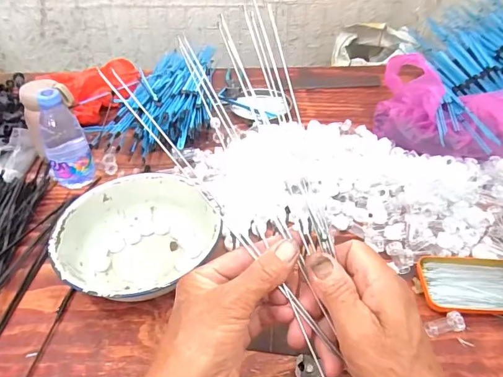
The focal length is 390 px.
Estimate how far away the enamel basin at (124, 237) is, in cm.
53.5
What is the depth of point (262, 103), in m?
0.84
